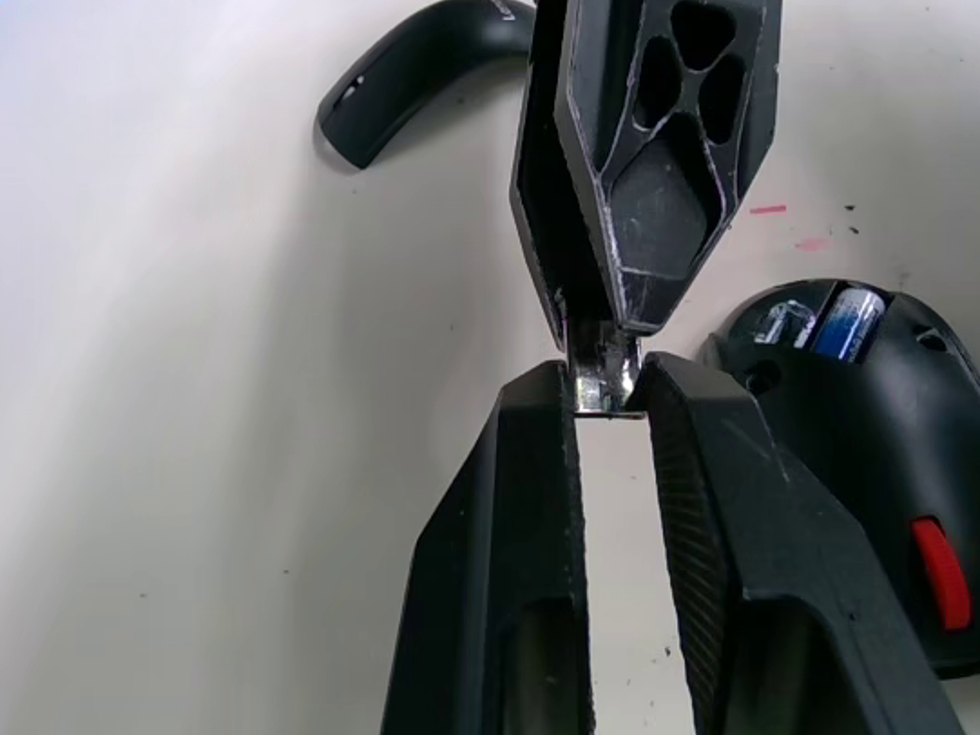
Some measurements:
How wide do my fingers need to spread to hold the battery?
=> 12 mm.
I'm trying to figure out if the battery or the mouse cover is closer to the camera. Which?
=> The battery.
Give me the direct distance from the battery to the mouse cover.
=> 207 mm.
